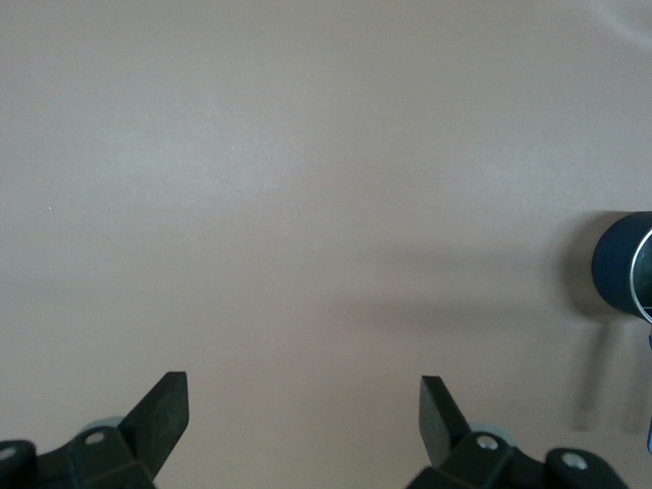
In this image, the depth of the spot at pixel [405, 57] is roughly 0.565 m.
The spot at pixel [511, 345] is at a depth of 0.621 m.
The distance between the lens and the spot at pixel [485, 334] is 0.618 m.
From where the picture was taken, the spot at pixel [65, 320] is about 0.608 m away.
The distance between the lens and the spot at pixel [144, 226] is 0.591 m.
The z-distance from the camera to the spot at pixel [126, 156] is 0.578 m.
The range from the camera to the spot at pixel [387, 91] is 0.571 m.
